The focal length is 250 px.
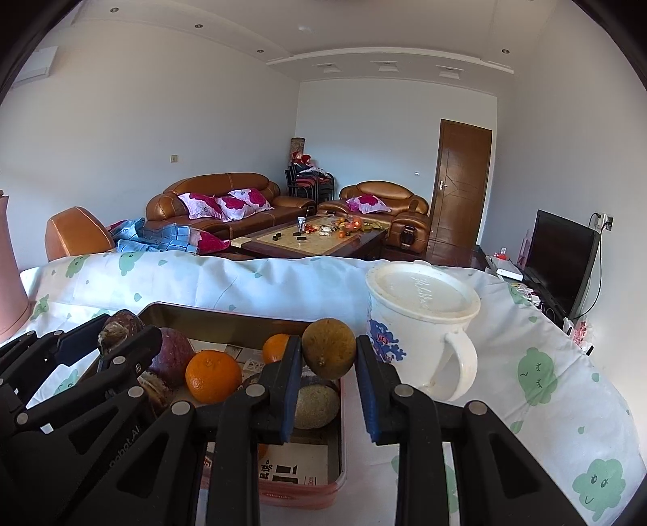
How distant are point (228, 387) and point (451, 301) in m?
0.190

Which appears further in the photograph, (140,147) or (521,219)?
(521,219)

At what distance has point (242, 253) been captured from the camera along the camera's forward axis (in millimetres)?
1532

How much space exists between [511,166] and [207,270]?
12.011 ft

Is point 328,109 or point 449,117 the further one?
point 328,109

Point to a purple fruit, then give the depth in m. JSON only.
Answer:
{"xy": [173, 356], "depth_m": 0.166}

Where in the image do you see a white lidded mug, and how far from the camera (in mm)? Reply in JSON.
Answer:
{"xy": [420, 324], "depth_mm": 159}

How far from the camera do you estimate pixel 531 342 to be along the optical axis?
19.6cm

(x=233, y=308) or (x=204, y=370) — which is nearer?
(x=204, y=370)

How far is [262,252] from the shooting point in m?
1.476

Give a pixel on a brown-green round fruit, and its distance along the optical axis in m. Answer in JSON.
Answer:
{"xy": [328, 348], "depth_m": 0.106}

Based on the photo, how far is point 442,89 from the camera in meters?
2.932

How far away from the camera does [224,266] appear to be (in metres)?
0.298

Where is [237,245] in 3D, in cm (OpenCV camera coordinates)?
(-58.2, -21.5, 154.9)

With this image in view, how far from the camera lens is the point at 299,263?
30.9 centimetres

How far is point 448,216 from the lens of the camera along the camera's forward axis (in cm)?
375.3

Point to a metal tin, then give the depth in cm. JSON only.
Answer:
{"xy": [226, 318], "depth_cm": 22.2}

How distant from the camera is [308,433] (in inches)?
6.34

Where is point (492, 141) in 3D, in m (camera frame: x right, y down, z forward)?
(2.753, -2.264, 2.963)

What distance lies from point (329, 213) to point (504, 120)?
3.196 m

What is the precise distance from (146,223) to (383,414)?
252.8 cm
